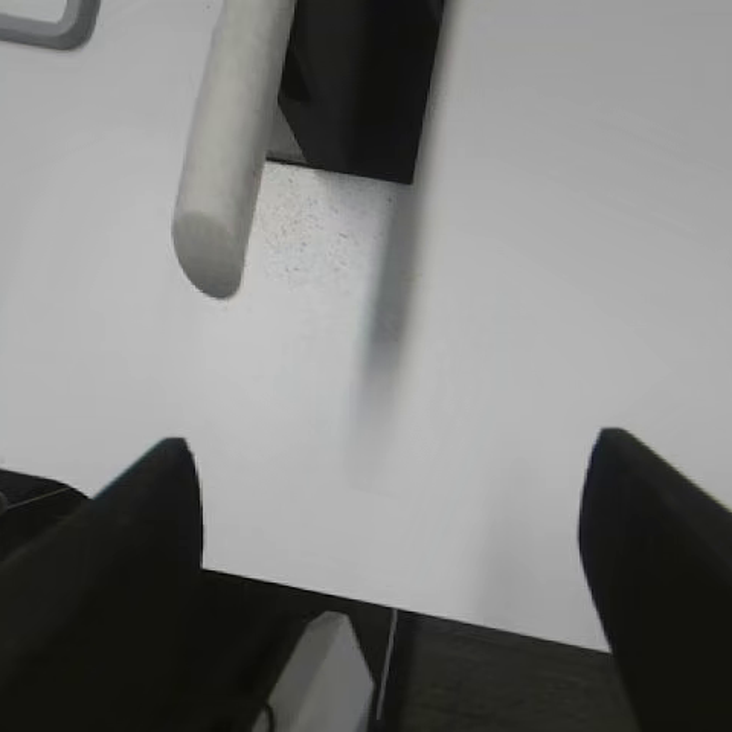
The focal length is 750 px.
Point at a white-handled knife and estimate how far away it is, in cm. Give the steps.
Position in the image: (232, 153)
Endpoints: (190, 135), (267, 152)
Size in pixels = √((267 - 190)² + (152 - 135)²) = 79 px
Physical size ≈ 2.1 cm
Depth = focal length × physical size / size in pixels = 750 × 2.1 / 79 = 19.9 cm
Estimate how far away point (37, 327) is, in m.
0.34
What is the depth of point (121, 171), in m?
0.35
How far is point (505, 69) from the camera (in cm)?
34.8
